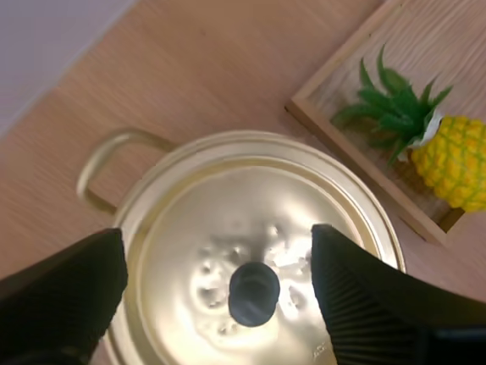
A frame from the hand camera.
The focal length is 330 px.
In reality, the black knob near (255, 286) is 2.3 cm wide.
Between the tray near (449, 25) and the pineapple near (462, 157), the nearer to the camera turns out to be the pineapple.
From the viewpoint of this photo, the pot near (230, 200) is 19.0 cm away.
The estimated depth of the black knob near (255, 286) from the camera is 15.7 cm.
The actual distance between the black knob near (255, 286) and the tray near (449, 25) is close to 25.8 cm.
